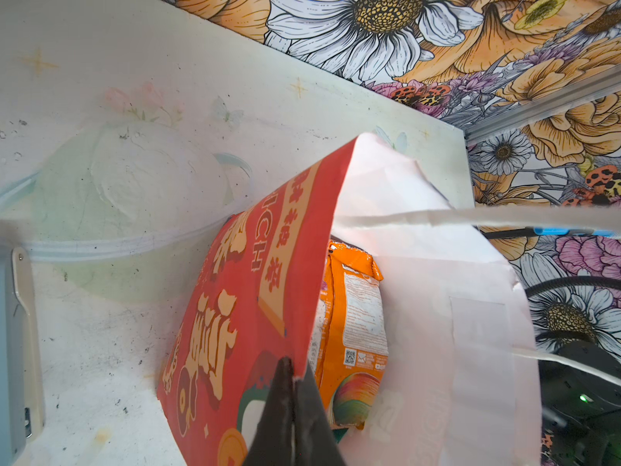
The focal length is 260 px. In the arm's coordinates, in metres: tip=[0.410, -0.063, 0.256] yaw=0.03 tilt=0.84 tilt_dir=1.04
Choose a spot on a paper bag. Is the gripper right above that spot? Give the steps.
Paper bag: pixel (457, 410)
Where the gripper would land: (182, 315)
Gap right in the image ≈ 0.171 m
Gap up in the image ≈ -0.058 m
Image right, in the arm's axes = (cos(yaw), sin(yaw)) = (cos(0.03), sin(0.03)) = (1.000, 0.030)
Image up, in the arm's axes = (-sin(yaw), cos(yaw)) = (-0.030, 1.000)
Move = gap right × image right + gap up × image up = 0.171 × (1.000, 0.030) + (-0.058) × (-0.030, 1.000) = (0.173, -0.053) m
New position = tip + move = (0.410, -0.063) + (0.173, -0.053) = (0.583, -0.116) m
Length of the move = √(0.173² + (-0.053)²) = 0.181 m
Lined up (within 0.02 m)? 0.181 ≥ 0.02, so no
